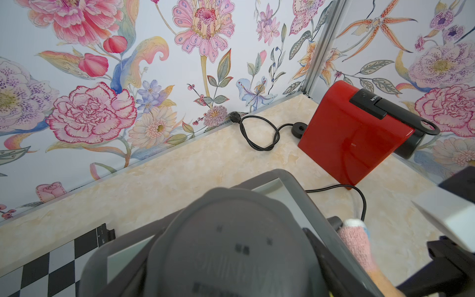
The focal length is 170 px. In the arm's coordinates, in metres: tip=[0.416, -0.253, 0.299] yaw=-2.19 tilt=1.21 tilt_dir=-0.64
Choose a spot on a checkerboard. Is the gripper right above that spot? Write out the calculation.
Checkerboard: pixel (50, 276)
Where the gripper would land: (227, 286)
Error right in the picture: about -0.292 m
Error up in the picture: about 0.009 m
Picture right, in the arm's axes = (cos(yaw), sin(yaw)) = (cos(-2.19), sin(-2.19)) = (-0.580, -0.814)
Picture up, in the arm's axes = (-sin(yaw), cos(yaw)) = (0.814, -0.580)
Move = error right * picture right + error up * picture up = -0.292 * (-0.580, -0.814) + 0.009 * (0.814, -0.580) = (0.177, 0.232) m
Target = tip + move = (0.416, -0.253) + (0.177, 0.232) = (0.593, -0.021) m
Distance to move = sqrt(0.177^2 + 0.232^2) = 0.292 m
Lined up (within 0.02 m)? 0.292 >= 0.02, so no
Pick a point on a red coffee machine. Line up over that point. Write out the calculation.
Red coffee machine: pixel (358, 128)
Where the gripper would land: (227, 286)
Error right in the picture: about 0.285 m
Error up in the picture: about 0.250 m
Picture right, in the arm's axes = (cos(yaw), sin(yaw)) = (cos(-2.19), sin(-2.19)) = (-0.580, -0.814)
Picture up, in the arm's axes = (-sin(yaw), cos(yaw)) = (0.814, -0.580)
Move = error right * picture right + error up * picture up = 0.285 * (-0.580, -0.814) + 0.250 * (0.814, -0.580) = (0.038, -0.377) m
Target = tip + move = (0.416, -0.253) + (0.038, -0.377) = (0.454, -0.630) m
Distance to move = sqrt(0.038^2 + (-0.377)^2) = 0.379 m
Lined up to begin with (within 0.02 m)? 0.379 >= 0.02, so no
